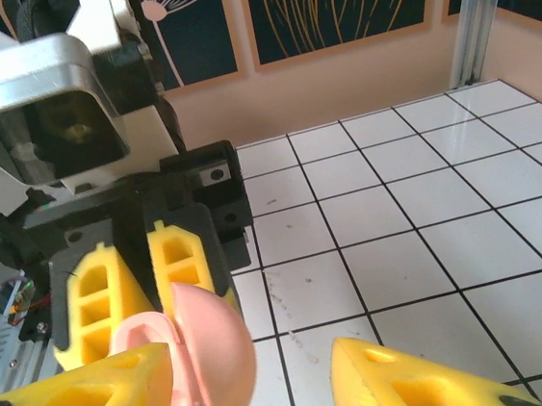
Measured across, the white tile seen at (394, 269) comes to 9.4 cm.
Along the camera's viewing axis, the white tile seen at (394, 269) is 44.1 cm out.
